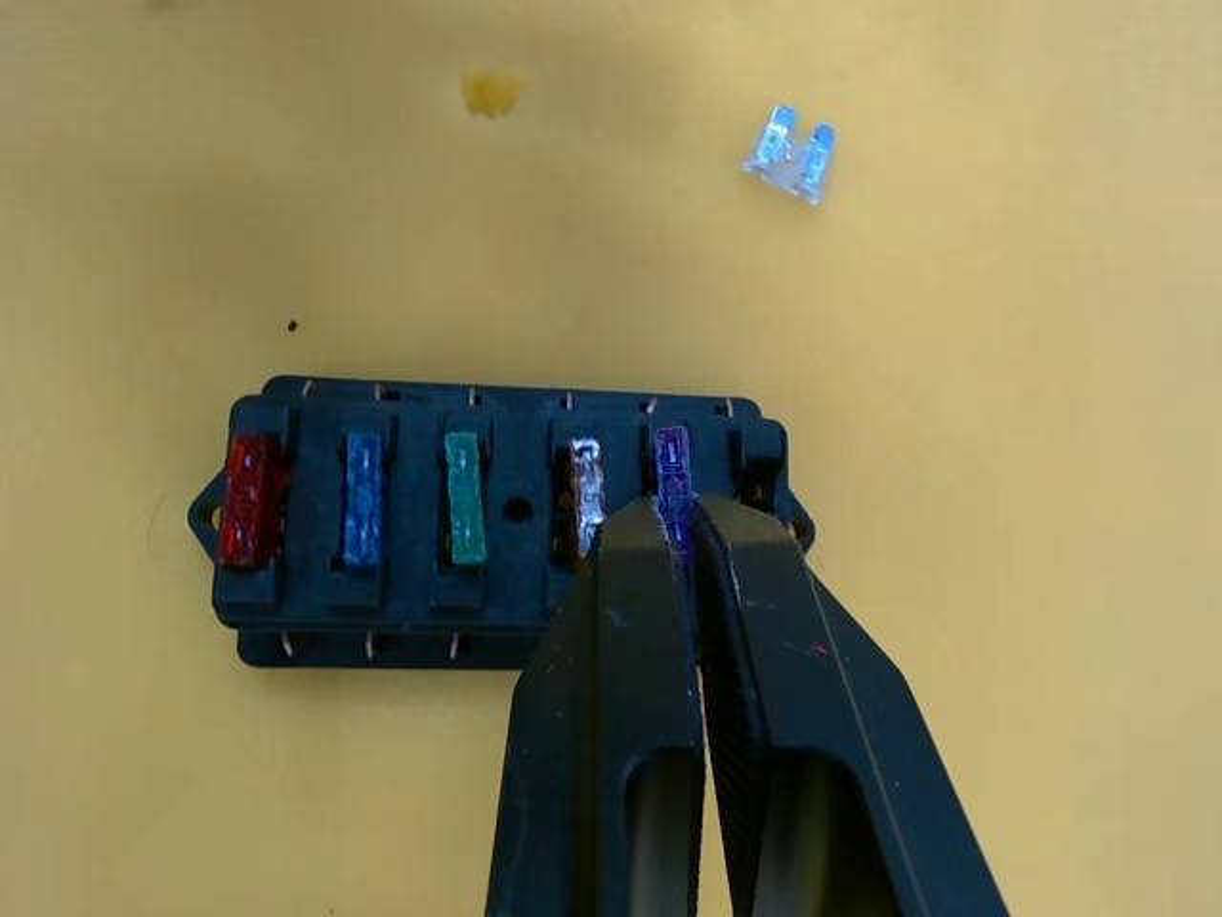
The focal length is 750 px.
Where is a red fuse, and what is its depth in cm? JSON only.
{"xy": [256, 476], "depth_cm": 10.6}
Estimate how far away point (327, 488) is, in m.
0.112
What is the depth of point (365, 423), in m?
0.112
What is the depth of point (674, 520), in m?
0.108
